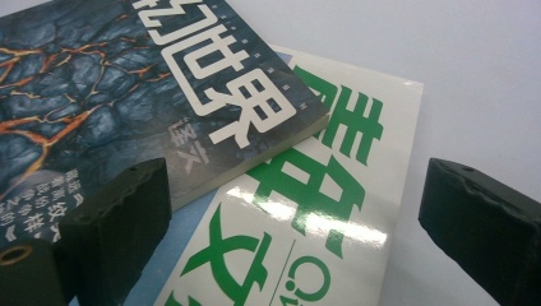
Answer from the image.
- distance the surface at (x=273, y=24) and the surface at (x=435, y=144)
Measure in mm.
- 134 millimeters
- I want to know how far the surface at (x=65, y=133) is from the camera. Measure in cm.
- 11.6 centimeters
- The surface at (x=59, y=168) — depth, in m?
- 0.104 meters
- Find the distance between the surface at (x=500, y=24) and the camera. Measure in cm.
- 18.9 centimeters
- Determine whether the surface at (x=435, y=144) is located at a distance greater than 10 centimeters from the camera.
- yep
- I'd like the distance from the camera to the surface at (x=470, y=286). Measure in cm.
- 11.3 centimeters
